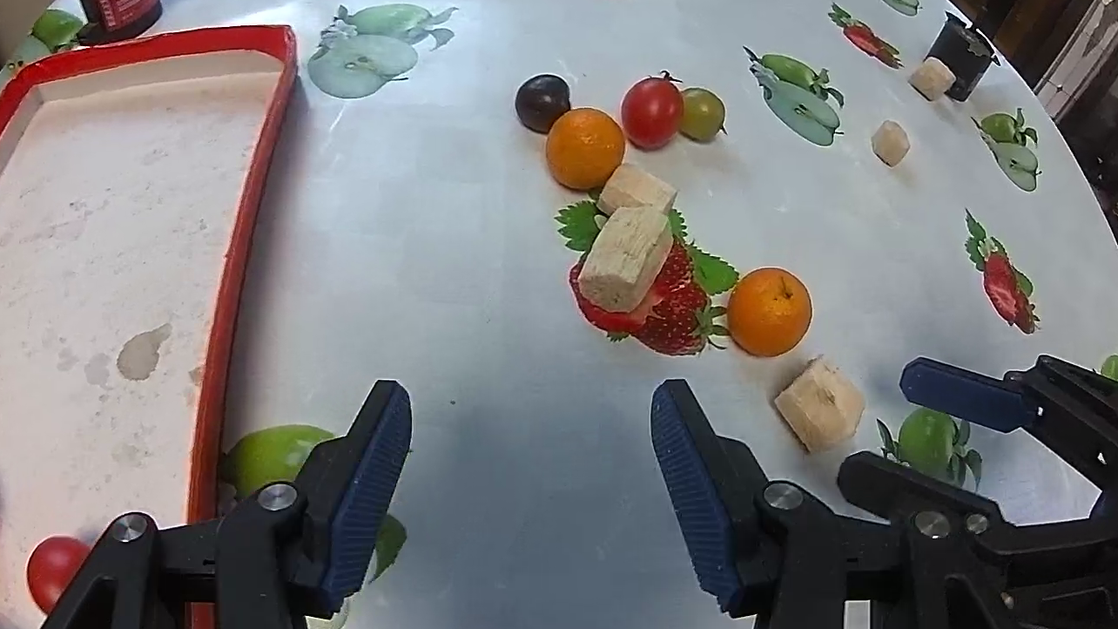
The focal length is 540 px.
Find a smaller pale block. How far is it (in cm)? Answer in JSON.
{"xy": [631, 187], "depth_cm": 21.3}
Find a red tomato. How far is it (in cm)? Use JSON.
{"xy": [650, 112], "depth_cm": 23.8}
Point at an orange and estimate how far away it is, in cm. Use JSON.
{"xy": [766, 308], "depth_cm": 18.5}
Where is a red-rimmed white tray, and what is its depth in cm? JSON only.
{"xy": [118, 333], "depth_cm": 16.6}
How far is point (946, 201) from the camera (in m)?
0.28
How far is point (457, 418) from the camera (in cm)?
17.5
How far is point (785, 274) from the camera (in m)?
0.19
